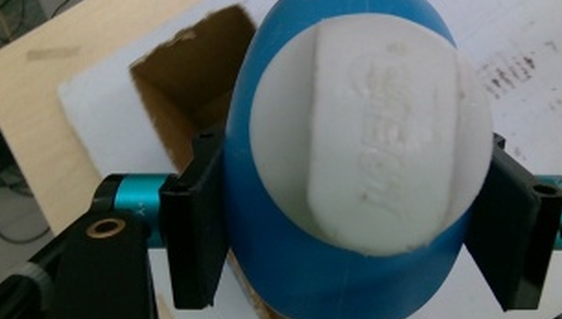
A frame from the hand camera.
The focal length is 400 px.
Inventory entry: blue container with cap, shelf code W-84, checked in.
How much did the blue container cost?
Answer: I can't tell its price from the photo.
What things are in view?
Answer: Blue container, white cap, gripper jaws, cardboard opening, white surface
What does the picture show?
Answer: A black gripper holds a blue container with a white cap above a white surface with a brown cardboard opening.
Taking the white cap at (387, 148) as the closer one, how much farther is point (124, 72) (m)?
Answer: 0.414 m.
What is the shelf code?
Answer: W-84
